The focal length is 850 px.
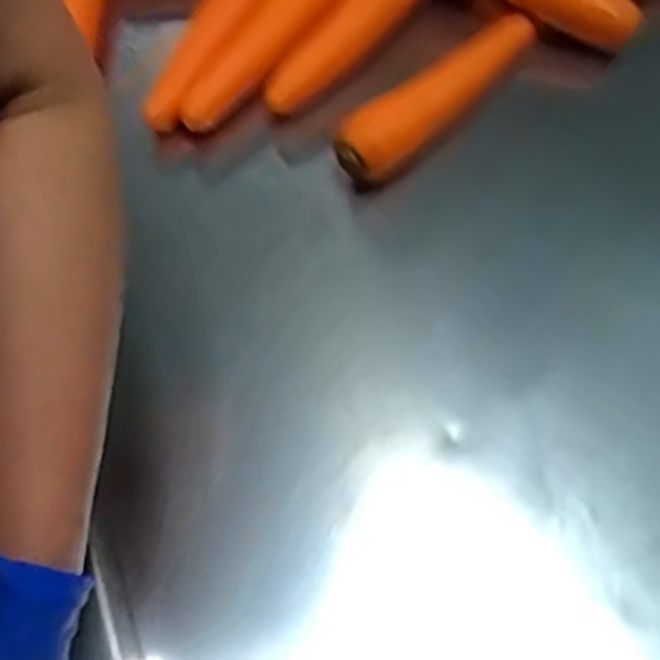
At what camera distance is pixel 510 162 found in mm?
791

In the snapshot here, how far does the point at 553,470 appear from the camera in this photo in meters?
0.48

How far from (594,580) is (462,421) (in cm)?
11.8

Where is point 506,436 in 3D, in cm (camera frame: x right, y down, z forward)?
(10.4, 6.3, 49.3)

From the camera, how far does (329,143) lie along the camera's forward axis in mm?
603

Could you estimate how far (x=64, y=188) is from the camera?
0.35 m

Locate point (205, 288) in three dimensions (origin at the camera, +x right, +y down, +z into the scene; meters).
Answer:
(-0.084, -0.028, 0.581)

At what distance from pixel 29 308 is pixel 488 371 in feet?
0.91

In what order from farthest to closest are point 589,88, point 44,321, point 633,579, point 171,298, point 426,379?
point 589,88, point 171,298, point 426,379, point 633,579, point 44,321

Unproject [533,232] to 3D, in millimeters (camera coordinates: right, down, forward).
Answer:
(193, -92, 802)

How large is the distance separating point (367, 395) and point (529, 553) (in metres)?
0.14

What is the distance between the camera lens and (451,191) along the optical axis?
0.82 metres

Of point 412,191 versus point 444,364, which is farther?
point 412,191

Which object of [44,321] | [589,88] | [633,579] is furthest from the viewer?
[589,88]

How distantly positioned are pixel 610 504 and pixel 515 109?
16.39 inches

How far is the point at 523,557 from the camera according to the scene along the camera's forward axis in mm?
476

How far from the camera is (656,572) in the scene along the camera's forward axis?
17.83 inches

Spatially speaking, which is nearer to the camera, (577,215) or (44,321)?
(44,321)

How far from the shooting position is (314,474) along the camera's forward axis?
0.53m

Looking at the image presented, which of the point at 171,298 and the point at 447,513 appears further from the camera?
the point at 171,298

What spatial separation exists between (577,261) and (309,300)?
0.32m

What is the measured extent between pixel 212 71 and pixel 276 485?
325 millimetres

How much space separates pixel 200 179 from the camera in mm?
624
